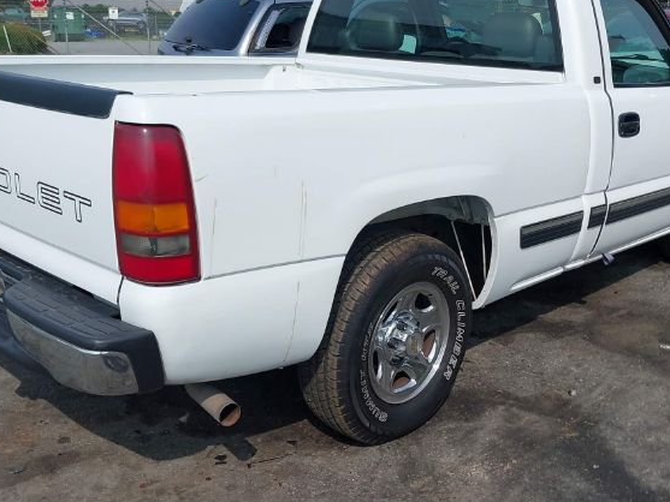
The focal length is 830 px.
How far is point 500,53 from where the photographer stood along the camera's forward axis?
408cm

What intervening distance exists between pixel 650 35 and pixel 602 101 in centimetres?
91

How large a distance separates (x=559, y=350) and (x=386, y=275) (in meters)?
1.73

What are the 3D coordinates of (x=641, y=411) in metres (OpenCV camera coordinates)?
(1.39, 0.73, 3.82)

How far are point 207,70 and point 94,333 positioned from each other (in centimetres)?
266

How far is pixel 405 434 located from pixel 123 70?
251 cm

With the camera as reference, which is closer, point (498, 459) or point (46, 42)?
point (498, 459)

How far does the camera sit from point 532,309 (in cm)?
505

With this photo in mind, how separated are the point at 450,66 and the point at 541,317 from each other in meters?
1.63

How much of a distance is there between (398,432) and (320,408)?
1.36 ft

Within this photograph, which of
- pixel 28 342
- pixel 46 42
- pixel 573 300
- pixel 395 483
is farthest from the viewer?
pixel 46 42

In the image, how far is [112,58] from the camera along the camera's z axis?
176 inches

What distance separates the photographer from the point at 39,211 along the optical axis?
289 centimetres

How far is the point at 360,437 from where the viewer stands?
132 inches

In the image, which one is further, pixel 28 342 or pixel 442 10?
pixel 442 10

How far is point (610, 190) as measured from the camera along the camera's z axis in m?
4.14

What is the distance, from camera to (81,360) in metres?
2.54

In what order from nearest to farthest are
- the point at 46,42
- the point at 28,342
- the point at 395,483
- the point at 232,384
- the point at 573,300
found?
the point at 28,342, the point at 395,483, the point at 232,384, the point at 573,300, the point at 46,42

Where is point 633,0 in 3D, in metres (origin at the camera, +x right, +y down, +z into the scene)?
(1.60, -1.35, 4.43)

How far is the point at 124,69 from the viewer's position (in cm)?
456

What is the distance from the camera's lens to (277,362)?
2.88 metres

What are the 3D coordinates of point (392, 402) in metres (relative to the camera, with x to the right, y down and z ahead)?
(0.23, 0.62, 3.41)

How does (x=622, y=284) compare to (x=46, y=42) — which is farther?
(x=46, y=42)
